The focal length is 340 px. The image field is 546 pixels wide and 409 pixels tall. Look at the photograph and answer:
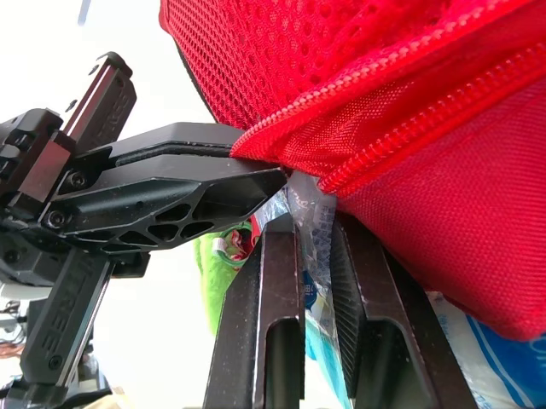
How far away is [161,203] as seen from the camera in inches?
3.22

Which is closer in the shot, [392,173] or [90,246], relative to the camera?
[392,173]

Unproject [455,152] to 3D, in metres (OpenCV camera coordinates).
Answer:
(0.033, -0.009, 0.059)

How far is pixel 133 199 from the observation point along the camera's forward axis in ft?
0.282

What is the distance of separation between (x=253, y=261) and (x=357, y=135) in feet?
0.109

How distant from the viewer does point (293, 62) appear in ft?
0.261

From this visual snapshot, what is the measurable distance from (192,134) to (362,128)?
4.6 cm

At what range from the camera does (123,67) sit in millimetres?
131

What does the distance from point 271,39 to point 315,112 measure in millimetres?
32

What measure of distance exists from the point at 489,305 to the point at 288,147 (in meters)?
0.050

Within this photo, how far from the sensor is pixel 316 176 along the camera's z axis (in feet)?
0.251

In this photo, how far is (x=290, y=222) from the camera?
0.078 m

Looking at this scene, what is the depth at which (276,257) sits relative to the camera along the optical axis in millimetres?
67

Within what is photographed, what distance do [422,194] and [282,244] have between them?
30 mm

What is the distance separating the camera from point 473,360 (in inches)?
2.87

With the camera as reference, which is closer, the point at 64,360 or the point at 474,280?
the point at 474,280

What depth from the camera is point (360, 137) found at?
63 millimetres

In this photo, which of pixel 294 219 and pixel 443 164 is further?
pixel 294 219

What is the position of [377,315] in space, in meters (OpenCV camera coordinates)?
(0.018, 0.019, 0.057)

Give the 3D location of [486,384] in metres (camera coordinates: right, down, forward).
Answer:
(0.047, 0.040, 0.072)

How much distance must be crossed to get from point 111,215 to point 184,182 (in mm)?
28
